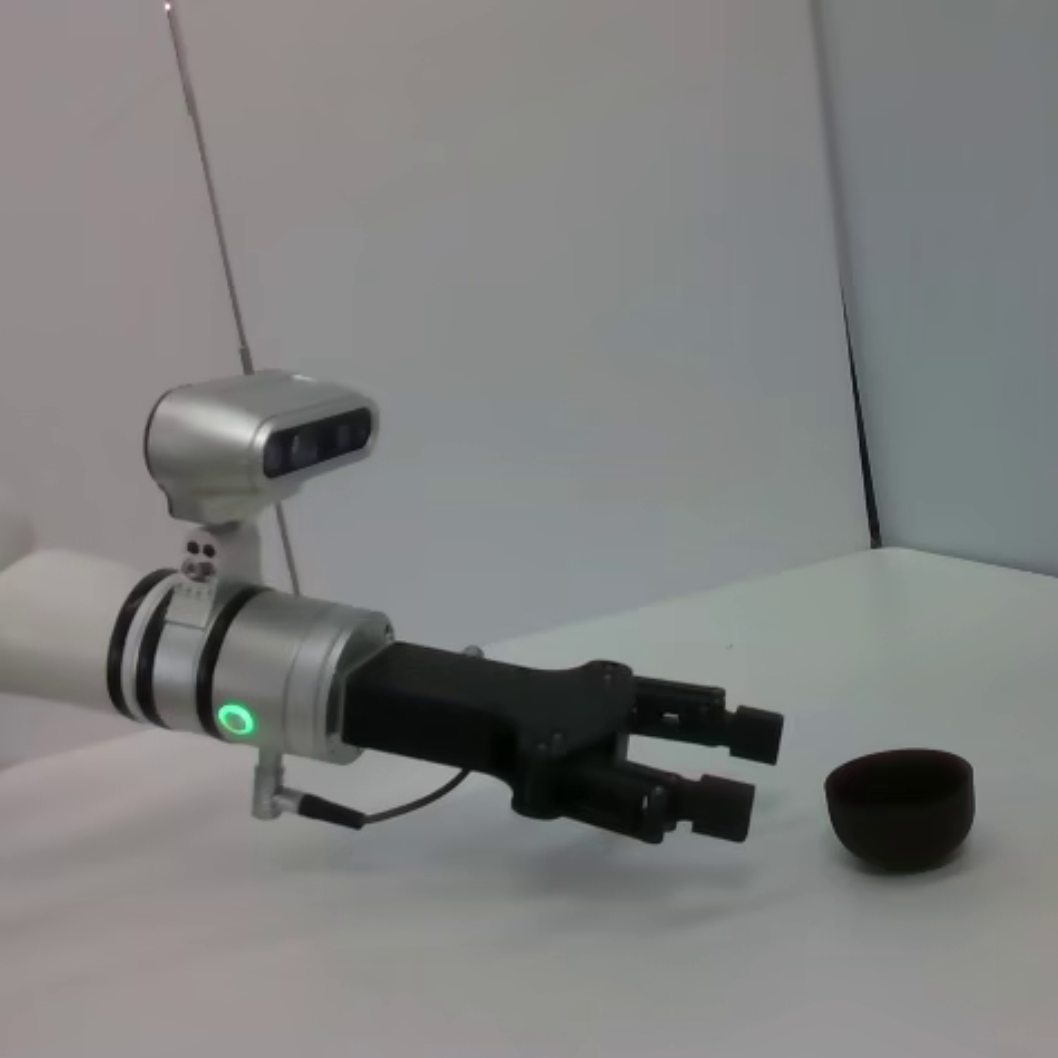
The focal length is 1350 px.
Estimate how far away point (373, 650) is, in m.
0.478
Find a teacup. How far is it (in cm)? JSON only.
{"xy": [902, 802], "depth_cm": 47.8}
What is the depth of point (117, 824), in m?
0.626
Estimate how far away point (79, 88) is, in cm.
74.6
